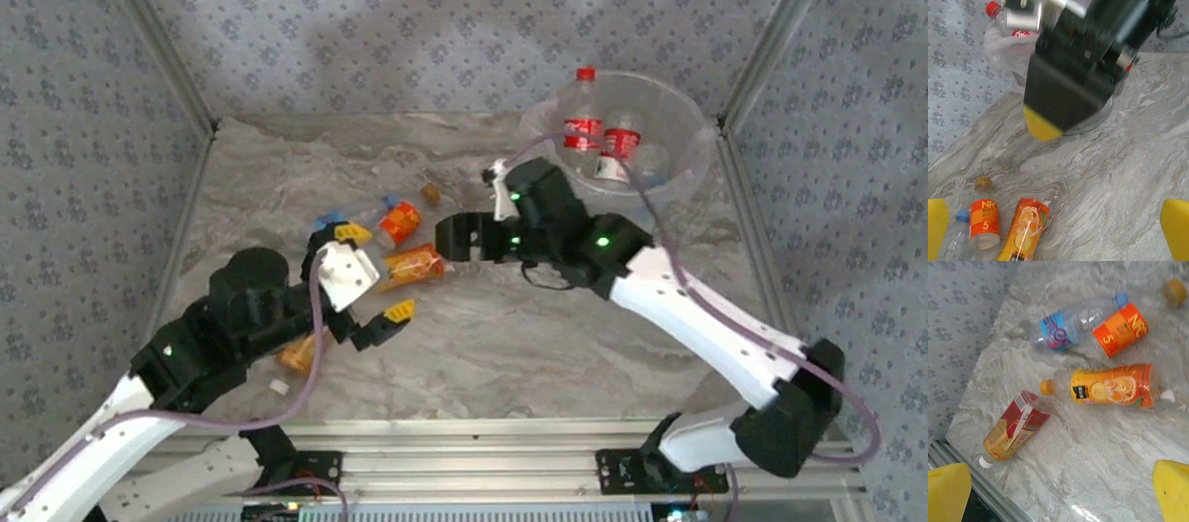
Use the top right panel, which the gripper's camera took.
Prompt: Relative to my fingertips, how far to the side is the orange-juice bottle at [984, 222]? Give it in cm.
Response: 13.1 centimetres to the left

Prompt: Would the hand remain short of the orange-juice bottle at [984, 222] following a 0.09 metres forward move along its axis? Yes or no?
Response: Yes

